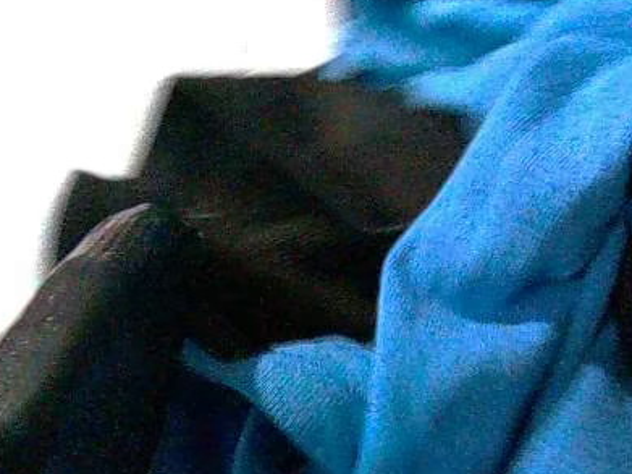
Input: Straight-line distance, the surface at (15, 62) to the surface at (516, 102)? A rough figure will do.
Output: 30 centimeters
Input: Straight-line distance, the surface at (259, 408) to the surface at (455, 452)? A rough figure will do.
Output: 3 centimeters
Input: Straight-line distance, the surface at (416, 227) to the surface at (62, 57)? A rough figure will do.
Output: 29 centimeters
